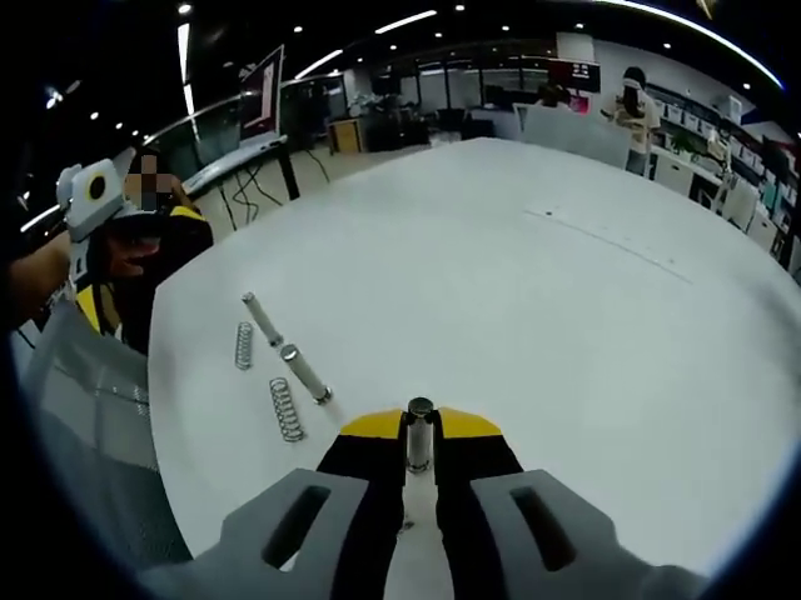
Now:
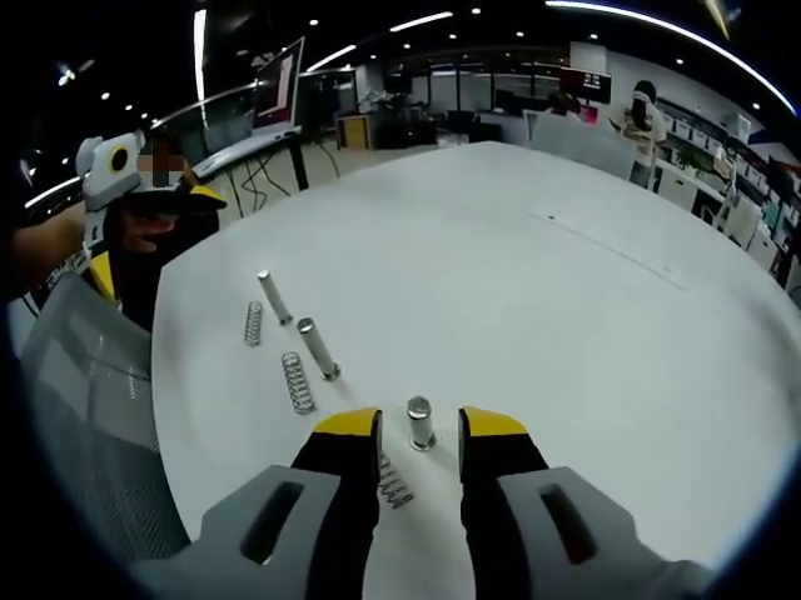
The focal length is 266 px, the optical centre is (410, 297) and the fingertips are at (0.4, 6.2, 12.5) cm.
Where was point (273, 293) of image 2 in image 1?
[260, 314]
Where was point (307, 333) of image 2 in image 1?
[291, 360]
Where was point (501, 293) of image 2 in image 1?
[498, 297]
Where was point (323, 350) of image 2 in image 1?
[311, 375]
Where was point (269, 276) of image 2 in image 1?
[254, 298]
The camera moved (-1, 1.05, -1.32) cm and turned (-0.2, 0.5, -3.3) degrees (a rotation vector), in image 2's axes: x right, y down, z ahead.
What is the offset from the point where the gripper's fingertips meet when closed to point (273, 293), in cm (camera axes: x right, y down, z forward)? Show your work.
In image 1: (260, 314)
Lens distortion: too large to triangulate
Estimated depth ≈ 21.6 cm
Right of the camera ≈ -12.3 cm
Down from the camera ≈ -0.4 cm
Offset = (right, down, depth) − fingertips = (-12.3, -0.4, 21.6) − (0.4, 6.2, 12.5) = (-12.7, -6.6, 9.1) cm
Between the fingers? no
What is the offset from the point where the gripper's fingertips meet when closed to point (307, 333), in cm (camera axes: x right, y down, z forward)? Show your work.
In image 1: (291, 360)
Lens distortion: too large to triangulate
Estimated depth ≈ 15.8 cm
Right of the camera ≈ -6.5 cm
Down from the camera ≈ 2.2 cm
Offset = (right, down, depth) − fingertips = (-6.5, 2.2, 15.8) − (0.4, 6.2, 12.5) = (-6.9, -4.0, 3.3) cm
Between the fingers? no
